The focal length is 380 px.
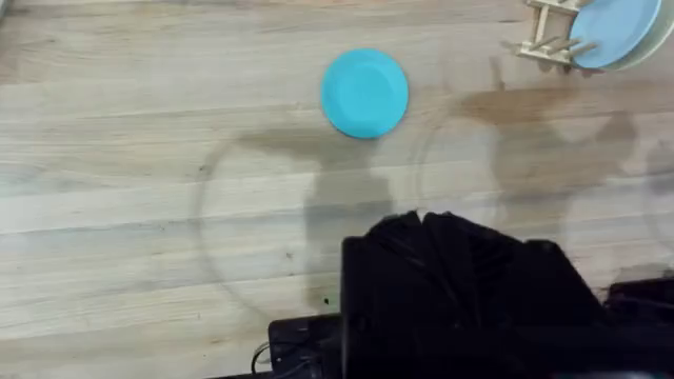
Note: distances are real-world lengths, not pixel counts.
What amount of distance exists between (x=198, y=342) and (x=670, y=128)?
72.9 cm

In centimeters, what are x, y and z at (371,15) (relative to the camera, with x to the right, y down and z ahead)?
(4.9, -23.3, 50.2)

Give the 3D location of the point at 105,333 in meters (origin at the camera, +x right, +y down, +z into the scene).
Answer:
(-0.304, 0.186, 0.510)

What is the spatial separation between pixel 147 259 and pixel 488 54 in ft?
1.744

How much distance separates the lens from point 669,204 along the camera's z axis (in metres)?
0.560

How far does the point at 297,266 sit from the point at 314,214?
0.249 ft

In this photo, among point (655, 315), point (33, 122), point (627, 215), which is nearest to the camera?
point (33, 122)

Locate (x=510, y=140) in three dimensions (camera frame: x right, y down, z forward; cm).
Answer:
(24.5, -7.3, 53.2)

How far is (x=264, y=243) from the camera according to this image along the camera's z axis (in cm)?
51.7

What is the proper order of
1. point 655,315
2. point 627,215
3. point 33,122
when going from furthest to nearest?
point 627,215
point 655,315
point 33,122

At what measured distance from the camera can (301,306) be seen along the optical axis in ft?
1.734

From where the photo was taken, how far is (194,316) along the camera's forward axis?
0.518 meters

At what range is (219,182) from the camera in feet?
1.657

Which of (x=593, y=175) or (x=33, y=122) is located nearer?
(x=33, y=122)

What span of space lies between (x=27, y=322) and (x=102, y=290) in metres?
0.104

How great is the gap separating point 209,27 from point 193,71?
58 mm

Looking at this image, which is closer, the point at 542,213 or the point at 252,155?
the point at 252,155

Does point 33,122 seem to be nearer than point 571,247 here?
Yes

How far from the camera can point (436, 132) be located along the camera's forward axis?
52.3cm

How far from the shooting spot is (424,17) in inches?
19.99

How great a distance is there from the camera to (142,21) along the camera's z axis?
48.0 centimetres

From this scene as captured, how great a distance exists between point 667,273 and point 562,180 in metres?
0.220

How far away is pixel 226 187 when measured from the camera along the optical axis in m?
0.506
